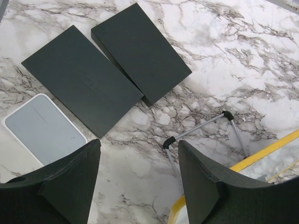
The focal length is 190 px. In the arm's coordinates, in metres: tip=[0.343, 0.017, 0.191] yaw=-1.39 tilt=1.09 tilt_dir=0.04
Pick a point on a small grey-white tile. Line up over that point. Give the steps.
Small grey-white tile: pixel (43, 128)
Where the gripper would land: (114, 151)
Offset right in the image ≈ -0.104 m
Offset up in the image ≈ 0.030 m
Image right, in the arm's axes = (cos(yaw), sin(yaw)) = (cos(-1.39), sin(-1.39)) = (0.180, -0.984)
Image up, in the arm's axes = (-sin(yaw), cos(yaw)) = (0.984, 0.180)
Move = offset right × image right + offset up × image up = -0.104 × (0.180, -0.984) + 0.030 × (0.984, 0.180) = (0.011, 0.108) m
Target = tip + move = (0.343, 0.017) + (0.011, 0.108) = (0.354, 0.125) m
Length of the move = √(0.011² + 0.108²) = 0.109 m
Lined up before the move (within 0.02 m)? 0.109 ≥ 0.02, so no
